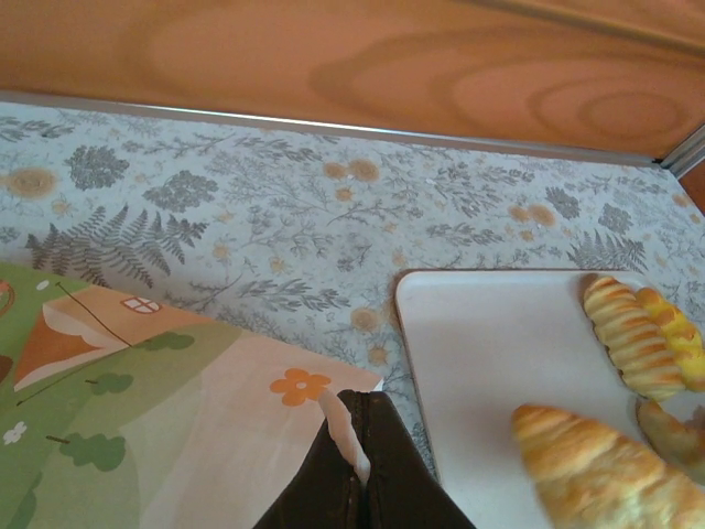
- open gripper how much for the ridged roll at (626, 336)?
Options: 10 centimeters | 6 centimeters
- 6 centimeters
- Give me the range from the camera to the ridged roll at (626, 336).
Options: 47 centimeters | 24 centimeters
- 47 centimeters
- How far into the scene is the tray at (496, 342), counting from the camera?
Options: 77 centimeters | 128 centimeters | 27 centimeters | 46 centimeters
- 46 centimeters
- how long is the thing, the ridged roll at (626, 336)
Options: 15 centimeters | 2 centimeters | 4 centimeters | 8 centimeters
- 15 centimeters
